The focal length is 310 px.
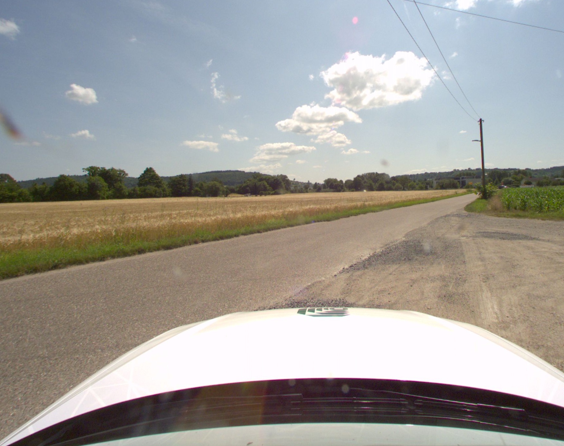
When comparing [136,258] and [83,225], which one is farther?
[83,225]

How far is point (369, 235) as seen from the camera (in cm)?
976

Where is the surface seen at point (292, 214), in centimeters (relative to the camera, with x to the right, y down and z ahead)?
(61, -46, 1544)

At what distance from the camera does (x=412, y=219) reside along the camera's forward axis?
13.9 m

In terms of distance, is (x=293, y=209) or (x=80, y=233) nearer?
(x=80, y=233)

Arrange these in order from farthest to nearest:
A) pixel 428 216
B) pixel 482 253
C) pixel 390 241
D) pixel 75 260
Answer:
1. pixel 428 216
2. pixel 390 241
3. pixel 75 260
4. pixel 482 253

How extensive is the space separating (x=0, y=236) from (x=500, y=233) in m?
13.6

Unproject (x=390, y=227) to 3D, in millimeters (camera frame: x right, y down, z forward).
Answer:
(4127, 173, 11366)

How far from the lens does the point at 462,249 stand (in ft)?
22.6

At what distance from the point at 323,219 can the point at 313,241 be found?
596cm

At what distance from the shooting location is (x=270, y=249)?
7.83 meters

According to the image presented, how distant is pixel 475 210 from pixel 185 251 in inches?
612

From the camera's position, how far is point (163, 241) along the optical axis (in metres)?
8.76

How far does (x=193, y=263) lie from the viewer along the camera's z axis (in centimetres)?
671

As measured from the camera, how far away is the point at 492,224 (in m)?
11.0

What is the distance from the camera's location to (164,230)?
10392 millimetres

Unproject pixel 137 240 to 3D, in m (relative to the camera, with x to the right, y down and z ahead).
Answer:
(-4.08, 0.45, 9.62)

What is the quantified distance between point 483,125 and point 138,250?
33053mm

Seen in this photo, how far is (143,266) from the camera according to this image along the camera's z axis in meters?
6.73

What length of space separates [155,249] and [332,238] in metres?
4.71

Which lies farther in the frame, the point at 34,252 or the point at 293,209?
the point at 293,209

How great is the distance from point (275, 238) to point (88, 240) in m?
4.81

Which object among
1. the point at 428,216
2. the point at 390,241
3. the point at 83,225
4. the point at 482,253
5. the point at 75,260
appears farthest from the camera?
the point at 428,216
